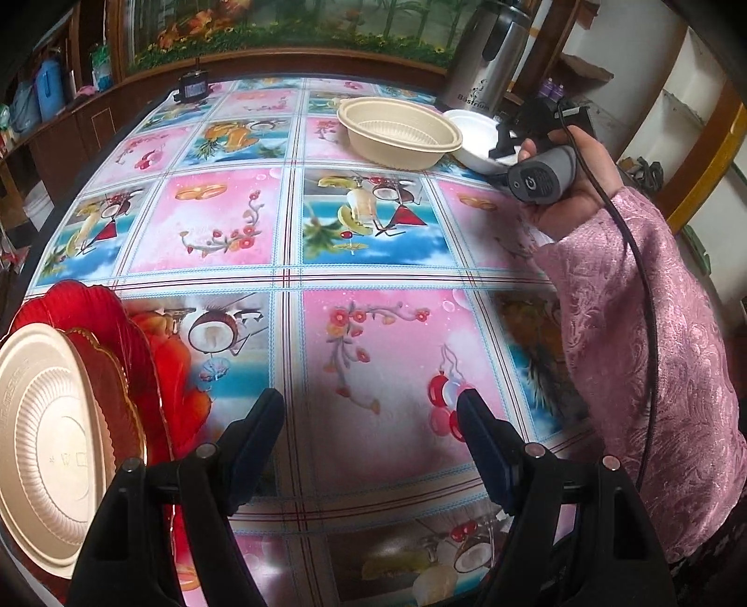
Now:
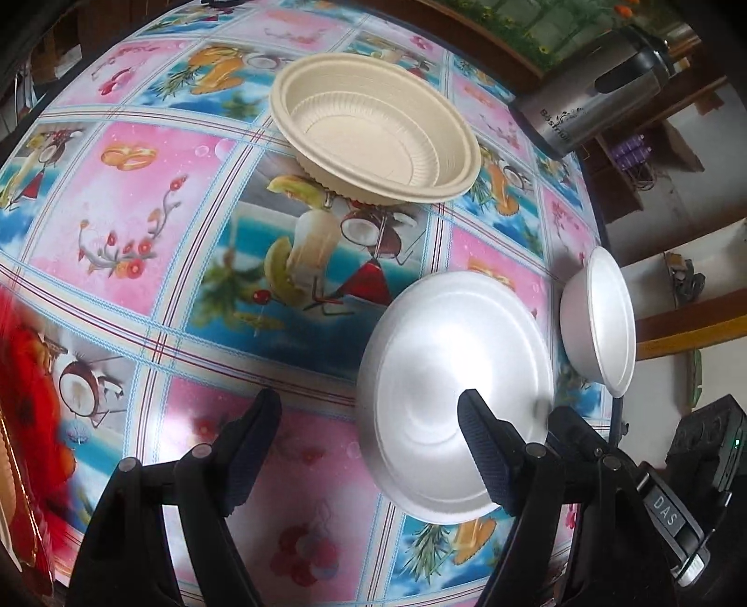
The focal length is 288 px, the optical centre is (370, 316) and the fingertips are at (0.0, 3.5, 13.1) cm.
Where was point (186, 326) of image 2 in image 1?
[302, 261]
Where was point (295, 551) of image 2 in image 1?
[444, 402]
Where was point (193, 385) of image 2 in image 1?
[321, 292]
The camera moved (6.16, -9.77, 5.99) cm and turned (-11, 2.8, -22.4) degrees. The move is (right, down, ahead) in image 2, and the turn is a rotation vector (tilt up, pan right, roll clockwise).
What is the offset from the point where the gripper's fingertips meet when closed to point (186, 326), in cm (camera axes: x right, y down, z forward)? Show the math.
Match in image 1: (302, 261)
Lens distortion: large, but it has little effect on this depth
With the camera's turn undone = (302, 261) rotated by (11, -2.8, 22.4) degrees = (322, 174)
Disparity in y = 174 − 326 = -152 px
Pixels from centre = 174 − 316 = -142 px
Depth = (focal length × move down − pixels from centre × move ahead) / disparity = (288 × (-9.77) − (-142) × 5.99) / (-152) = (-2813.76 − (-850.58)) / (-152) = -1963.18 / (-152) = 12.9 cm
Right of the camera ≈ -9.6 cm
Down from the camera ≈ 0.5 cm
Offset = (right, down, depth) − fingertips = (-9.6, 0.5, 12.9) − (0.0, 3.5, 13.1) = (-9.6, -3.0, -0.2) cm
Would the fingertips close on that exact spot? no
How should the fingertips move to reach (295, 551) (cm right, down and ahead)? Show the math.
Match in image 1: (444, 402)
Lens distortion: too large to triangulate
Depth ≈ 11.6 cm
Right of the camera ≈ -4.2 cm
Down from the camera ≈ 13.0 cm
Offset = (right, down, depth) − fingertips = (-4.2, 13.0, 11.6) − (0.0, 3.5, 13.1) = (-4.2, 9.5, -1.5) cm
Would the fingertips close on that exact spot? no
